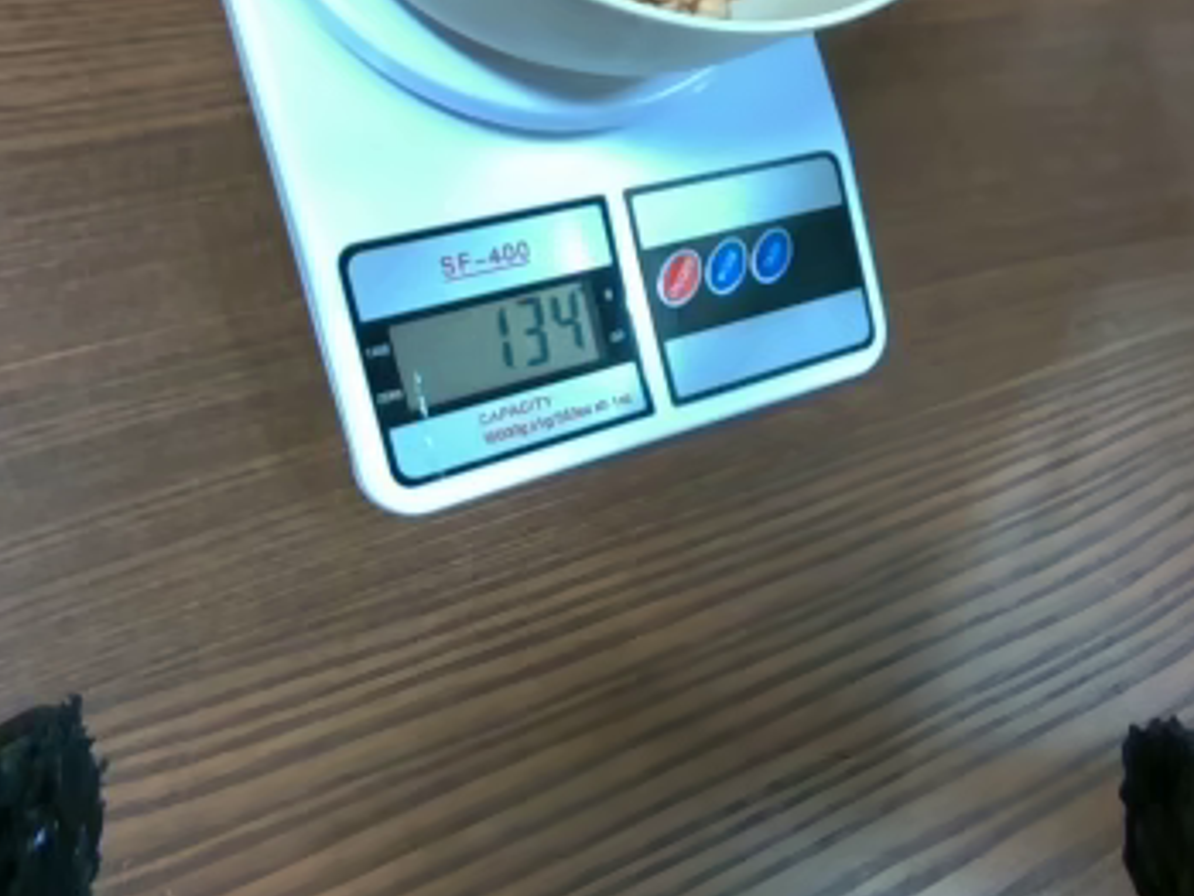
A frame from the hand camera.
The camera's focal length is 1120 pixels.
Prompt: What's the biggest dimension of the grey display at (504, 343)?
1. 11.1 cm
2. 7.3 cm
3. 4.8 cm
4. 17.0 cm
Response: 3

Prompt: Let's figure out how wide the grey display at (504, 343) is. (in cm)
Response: 2.0 cm

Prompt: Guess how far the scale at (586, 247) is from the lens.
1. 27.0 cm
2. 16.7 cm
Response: 1

